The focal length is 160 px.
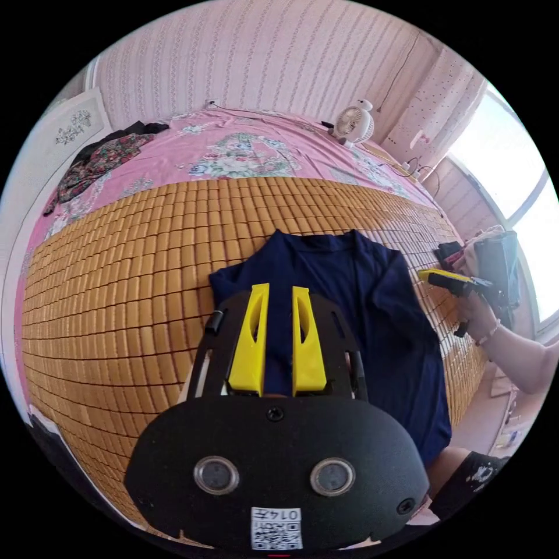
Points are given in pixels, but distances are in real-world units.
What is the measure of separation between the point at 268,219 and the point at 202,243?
12.0 cm

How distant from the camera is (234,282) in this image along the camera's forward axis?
205 mm

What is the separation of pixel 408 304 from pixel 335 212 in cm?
24.7

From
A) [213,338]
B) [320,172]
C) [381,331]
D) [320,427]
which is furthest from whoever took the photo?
[320,172]

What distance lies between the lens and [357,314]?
24.2 cm

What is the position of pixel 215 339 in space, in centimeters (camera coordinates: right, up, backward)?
(-3.4, -2.7, -7.6)

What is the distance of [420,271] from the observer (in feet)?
1.065

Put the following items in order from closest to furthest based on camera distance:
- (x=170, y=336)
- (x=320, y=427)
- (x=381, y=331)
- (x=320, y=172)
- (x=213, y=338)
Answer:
(x=320, y=427) → (x=213, y=338) → (x=170, y=336) → (x=381, y=331) → (x=320, y=172)

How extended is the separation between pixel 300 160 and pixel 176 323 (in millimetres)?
522

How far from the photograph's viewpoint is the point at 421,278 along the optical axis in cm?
31.7

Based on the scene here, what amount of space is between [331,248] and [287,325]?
15.1 cm

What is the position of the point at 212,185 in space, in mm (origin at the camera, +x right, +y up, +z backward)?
(-148, 212, -293)

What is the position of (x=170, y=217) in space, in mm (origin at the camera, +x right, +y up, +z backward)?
(-198, 121, -237)

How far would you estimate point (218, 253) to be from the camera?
0.228 metres

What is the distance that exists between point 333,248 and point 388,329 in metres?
0.169

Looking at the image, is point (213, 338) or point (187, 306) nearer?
point (213, 338)

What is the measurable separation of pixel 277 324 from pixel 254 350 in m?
0.130

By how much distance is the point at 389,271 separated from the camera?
11.37 inches

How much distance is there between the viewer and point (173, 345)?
165 mm

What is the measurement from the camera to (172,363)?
0.156 m

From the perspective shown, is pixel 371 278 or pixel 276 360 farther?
pixel 371 278

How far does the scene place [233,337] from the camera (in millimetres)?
78

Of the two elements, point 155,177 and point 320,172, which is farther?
point 320,172
